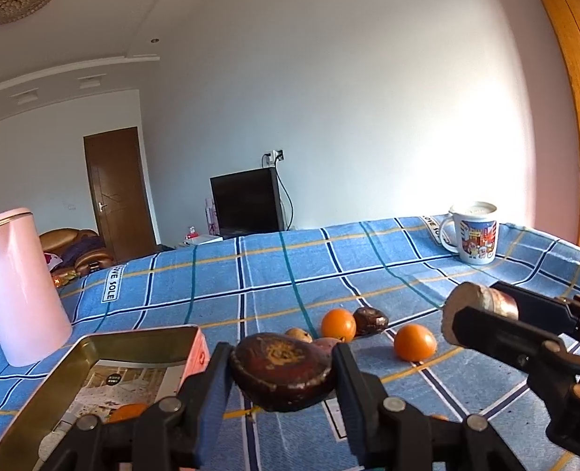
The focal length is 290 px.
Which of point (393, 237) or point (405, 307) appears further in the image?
point (393, 237)

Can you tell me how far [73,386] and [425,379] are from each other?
0.340 meters

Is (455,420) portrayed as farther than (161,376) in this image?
No

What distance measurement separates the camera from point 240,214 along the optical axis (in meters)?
2.030

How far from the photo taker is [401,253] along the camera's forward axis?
1.580 feet

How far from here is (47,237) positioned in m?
2.733

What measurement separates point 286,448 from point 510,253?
496mm

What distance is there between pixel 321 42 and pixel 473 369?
68.17 inches

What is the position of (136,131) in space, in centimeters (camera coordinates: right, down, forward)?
(-239.5, -174.5, 388.1)

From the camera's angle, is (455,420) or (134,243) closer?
(455,420)

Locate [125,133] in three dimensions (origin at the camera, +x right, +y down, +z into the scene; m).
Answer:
(-2.519, -1.691, 3.765)

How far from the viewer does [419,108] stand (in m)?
1.143

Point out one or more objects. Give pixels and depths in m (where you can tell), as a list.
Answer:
- pink kettle [16,285]
- blue checked cloth [290,267]: 0.457 m
- pink tin box [140,346]: 0.251 m
- dark brown mangosteen [281,370]: 0.094 m
- small tan fruit [298,333]
- orange [126,410]: 0.148 m

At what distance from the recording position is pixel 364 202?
4.893 ft

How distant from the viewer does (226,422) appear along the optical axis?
0.592 feet

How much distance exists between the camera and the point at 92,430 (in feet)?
0.164

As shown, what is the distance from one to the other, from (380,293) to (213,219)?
227.2 centimetres

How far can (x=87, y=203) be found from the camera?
3.404 metres
